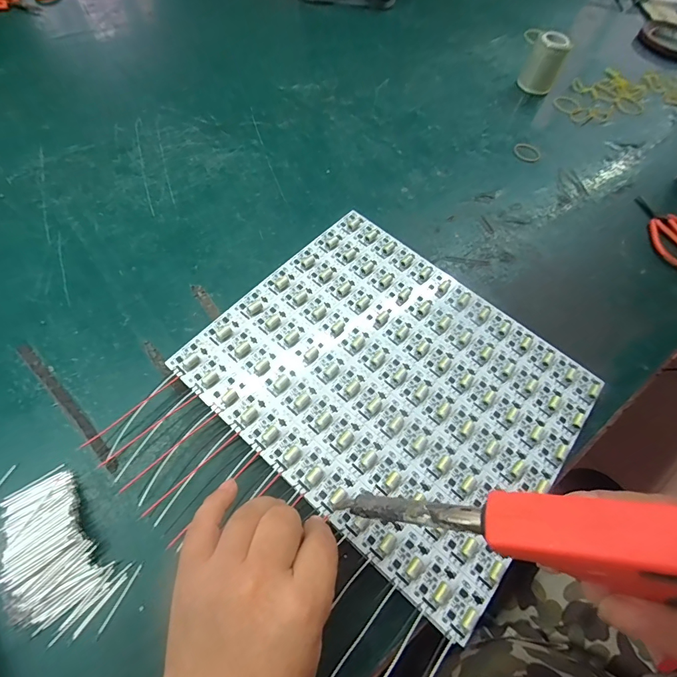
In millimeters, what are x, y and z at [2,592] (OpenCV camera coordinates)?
(-210, 159, 248)

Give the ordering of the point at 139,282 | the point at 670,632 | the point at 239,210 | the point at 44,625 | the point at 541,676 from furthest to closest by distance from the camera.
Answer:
the point at 239,210 > the point at 139,282 > the point at 541,676 > the point at 44,625 > the point at 670,632

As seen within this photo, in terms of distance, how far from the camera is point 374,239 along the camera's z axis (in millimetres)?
407

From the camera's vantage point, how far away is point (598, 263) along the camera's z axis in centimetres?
44.0

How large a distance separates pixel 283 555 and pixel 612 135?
70.4 centimetres

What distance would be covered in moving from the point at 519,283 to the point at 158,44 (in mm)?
619

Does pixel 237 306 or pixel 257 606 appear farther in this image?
pixel 237 306

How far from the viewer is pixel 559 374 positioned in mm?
349

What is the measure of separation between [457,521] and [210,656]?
0.449ft

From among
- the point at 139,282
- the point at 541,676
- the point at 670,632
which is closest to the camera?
the point at 670,632

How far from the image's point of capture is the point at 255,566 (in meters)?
0.205

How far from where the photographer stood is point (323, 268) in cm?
38.2

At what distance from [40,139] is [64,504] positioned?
1.414 feet

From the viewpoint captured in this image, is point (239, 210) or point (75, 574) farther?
point (239, 210)

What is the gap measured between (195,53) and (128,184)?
11.63 inches

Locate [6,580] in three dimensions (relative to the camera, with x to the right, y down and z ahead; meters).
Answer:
(-0.209, 0.152, 0.249)

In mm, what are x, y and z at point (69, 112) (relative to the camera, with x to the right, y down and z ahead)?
(-337, -284, 496)

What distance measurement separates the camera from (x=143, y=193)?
43.8 cm

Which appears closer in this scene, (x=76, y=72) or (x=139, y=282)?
(x=139, y=282)

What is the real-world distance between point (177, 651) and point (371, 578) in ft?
0.423

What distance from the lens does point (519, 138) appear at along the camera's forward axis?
54.5cm

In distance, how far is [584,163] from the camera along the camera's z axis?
538mm

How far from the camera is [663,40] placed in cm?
80.3
